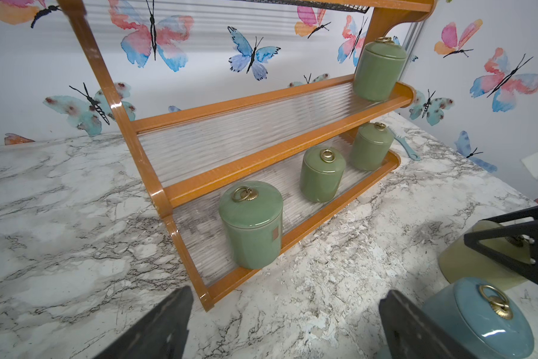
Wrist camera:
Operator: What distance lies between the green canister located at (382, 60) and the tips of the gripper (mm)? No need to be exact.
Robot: 376
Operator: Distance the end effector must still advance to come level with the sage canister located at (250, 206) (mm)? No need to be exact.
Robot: 138
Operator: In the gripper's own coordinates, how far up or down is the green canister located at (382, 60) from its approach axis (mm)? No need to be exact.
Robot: 107 up
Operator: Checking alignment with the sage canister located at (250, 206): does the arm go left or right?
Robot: left
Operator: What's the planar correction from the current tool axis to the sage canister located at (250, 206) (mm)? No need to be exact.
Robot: 40 left, 43 down
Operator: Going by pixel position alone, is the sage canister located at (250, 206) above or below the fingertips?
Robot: above
